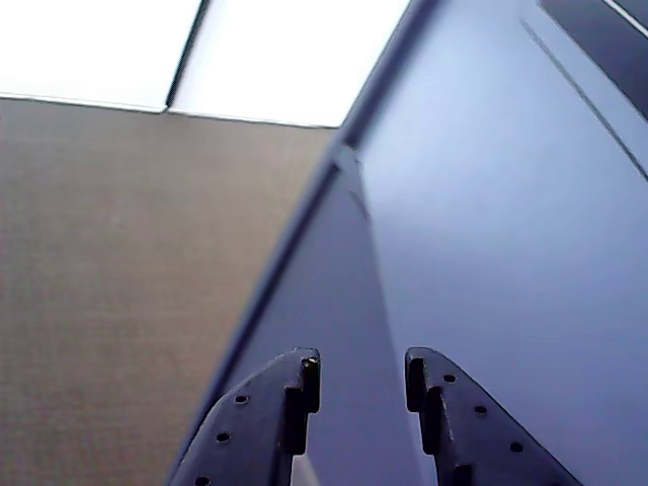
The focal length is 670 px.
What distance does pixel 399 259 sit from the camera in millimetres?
422

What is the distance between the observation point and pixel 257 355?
59.5cm

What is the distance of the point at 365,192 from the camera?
0.462 m
